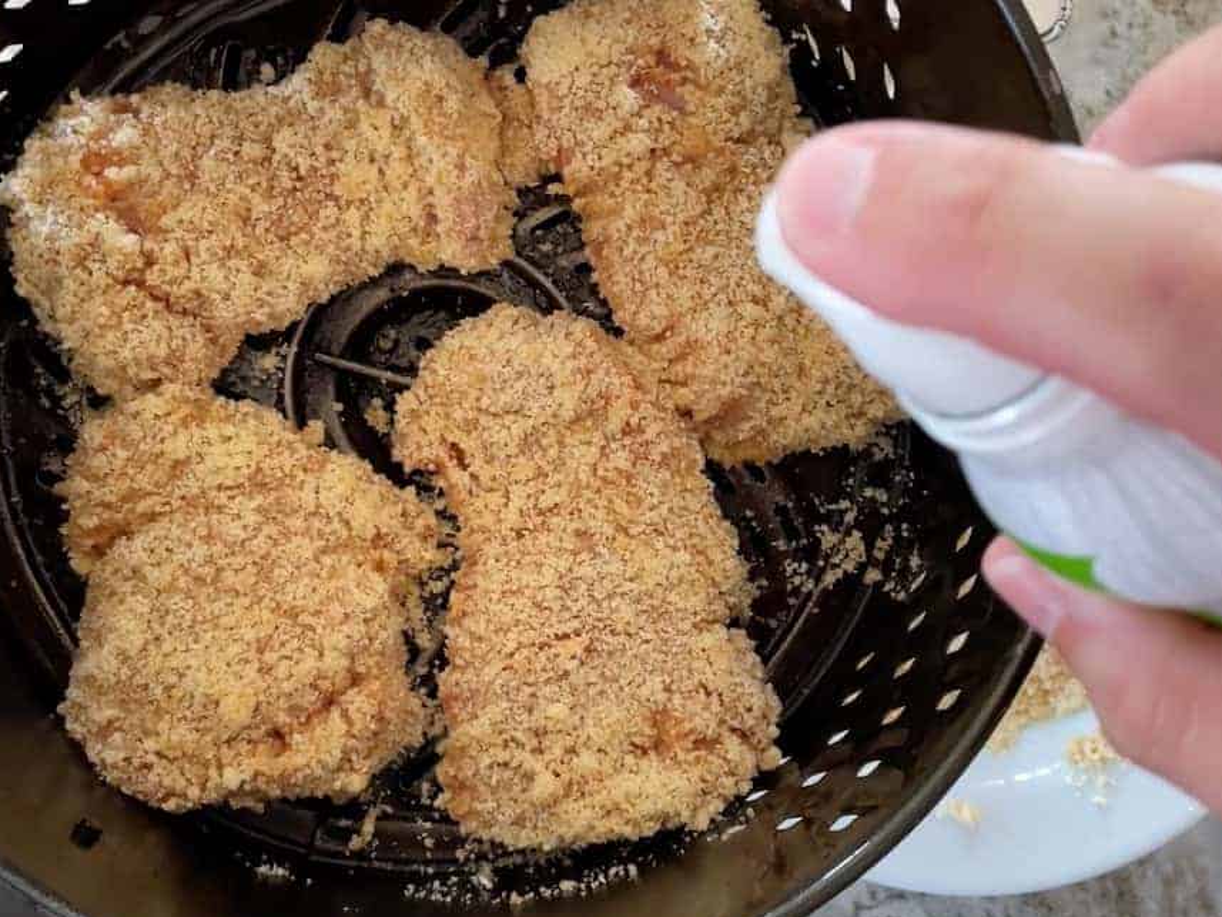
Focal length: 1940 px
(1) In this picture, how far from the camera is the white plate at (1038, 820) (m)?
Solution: 0.48m
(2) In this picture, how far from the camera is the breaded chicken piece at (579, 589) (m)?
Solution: 0.44m
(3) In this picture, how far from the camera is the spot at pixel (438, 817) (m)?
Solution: 0.46m
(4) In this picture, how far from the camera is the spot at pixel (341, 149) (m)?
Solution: 0.46m
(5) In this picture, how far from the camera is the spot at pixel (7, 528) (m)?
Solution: 0.46m
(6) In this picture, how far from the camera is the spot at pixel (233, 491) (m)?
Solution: 0.45m
